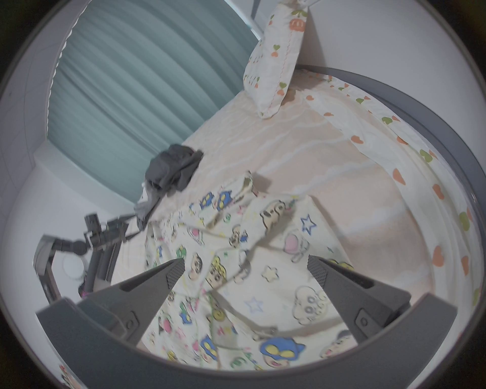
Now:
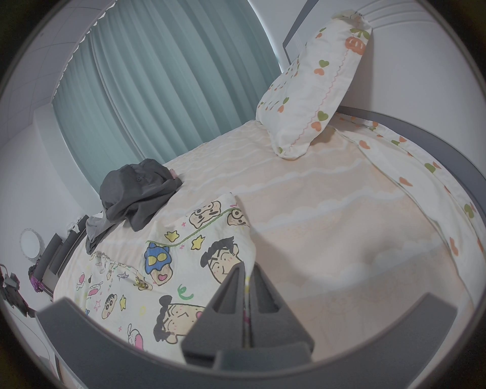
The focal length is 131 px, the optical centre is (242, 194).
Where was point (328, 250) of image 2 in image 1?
[277, 151]
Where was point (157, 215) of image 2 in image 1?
[194, 174]
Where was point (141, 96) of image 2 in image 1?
[136, 98]
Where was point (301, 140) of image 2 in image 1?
[273, 104]
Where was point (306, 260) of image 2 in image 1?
[269, 158]
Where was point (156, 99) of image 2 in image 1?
[150, 96]
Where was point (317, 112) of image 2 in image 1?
[278, 83]
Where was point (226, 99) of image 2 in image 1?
[214, 76]
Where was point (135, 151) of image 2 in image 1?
[146, 146]
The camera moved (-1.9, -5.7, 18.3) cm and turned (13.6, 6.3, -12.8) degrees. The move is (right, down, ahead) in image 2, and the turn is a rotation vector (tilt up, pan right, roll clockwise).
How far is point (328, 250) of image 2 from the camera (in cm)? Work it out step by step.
Same point in image 1: (277, 151)
Lens distortion: too large to triangulate
Depth by eye ≈ 9.5 cm
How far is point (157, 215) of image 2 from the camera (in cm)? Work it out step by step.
Same point in image 1: (194, 174)
Lens distortion: too large to triangulate
Depth by eye ≈ 28.8 cm
